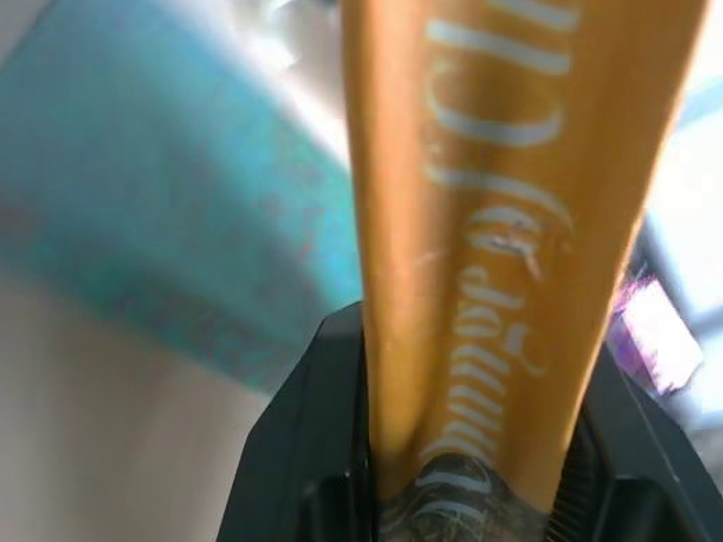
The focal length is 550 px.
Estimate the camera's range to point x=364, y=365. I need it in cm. Estimated at 6.7 cm.
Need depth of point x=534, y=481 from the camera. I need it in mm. Looks like 59 mm.
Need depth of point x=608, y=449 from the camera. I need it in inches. That's 2.1 in.
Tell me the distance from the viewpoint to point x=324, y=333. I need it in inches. Close to 2.8 in.
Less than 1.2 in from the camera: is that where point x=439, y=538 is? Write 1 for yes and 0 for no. 0
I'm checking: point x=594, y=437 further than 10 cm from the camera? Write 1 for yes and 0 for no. 0
